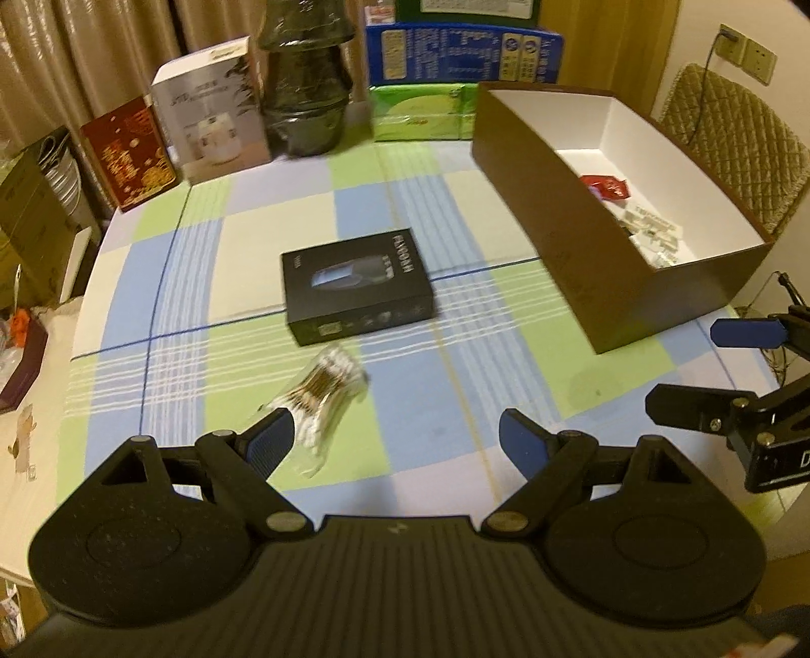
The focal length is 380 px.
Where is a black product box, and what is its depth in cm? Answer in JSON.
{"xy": [358, 289], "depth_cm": 31.5}
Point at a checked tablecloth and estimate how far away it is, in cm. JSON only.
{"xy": [415, 213], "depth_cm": 43.2}
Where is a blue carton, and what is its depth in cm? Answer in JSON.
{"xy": [463, 53], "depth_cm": 41.5}
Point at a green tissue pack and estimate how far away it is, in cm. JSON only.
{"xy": [423, 114], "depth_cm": 48.8}
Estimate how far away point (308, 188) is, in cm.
46.6
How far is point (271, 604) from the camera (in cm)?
4.0
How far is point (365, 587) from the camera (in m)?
0.04
